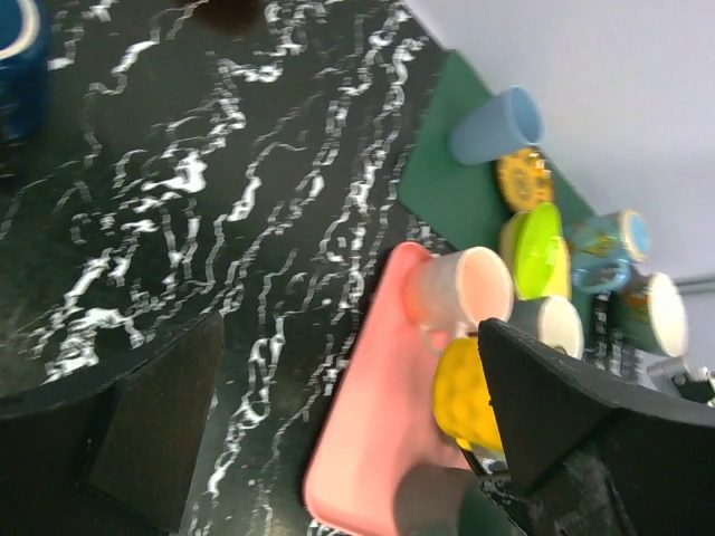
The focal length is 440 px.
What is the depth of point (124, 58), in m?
0.361
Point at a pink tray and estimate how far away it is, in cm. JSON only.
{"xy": [381, 432], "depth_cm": 44.8}
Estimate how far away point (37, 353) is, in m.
0.292
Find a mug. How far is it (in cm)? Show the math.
Location: (607, 242)
Opposite edges: (603, 216), (616, 290)
Span in the image = sqrt((616 - 603)^2 + (290 - 216)^2) = 75 px
Real span ≈ 11.5 cm
Depth = focal length * real span / span in the image = 440 * 11.5 / 75 = 67.5 cm
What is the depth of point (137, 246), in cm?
34.3
